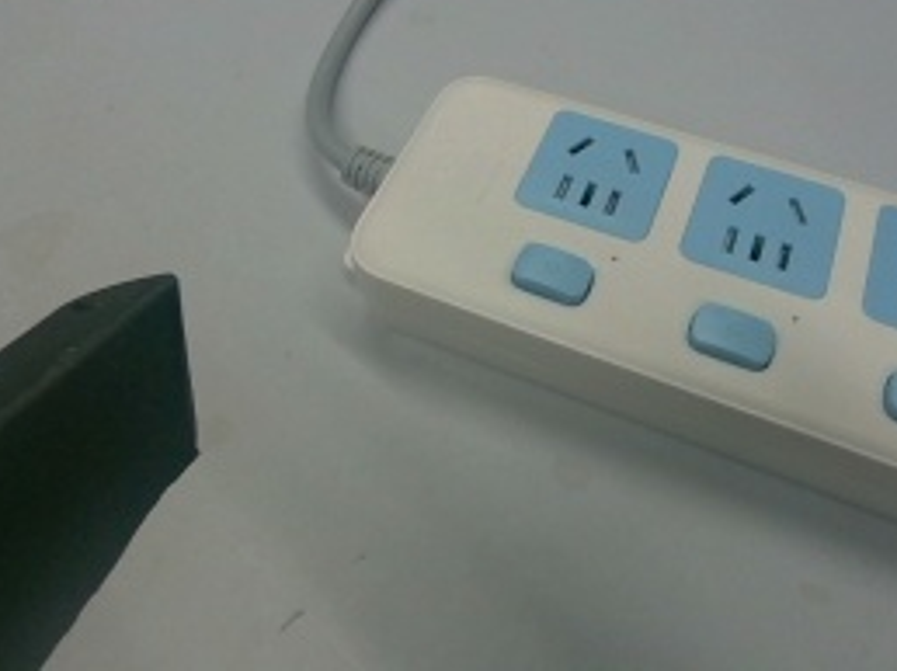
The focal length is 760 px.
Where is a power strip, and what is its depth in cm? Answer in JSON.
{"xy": [693, 283], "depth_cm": 17.4}
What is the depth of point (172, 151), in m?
0.240
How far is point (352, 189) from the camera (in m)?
0.230
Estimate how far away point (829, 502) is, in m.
0.175
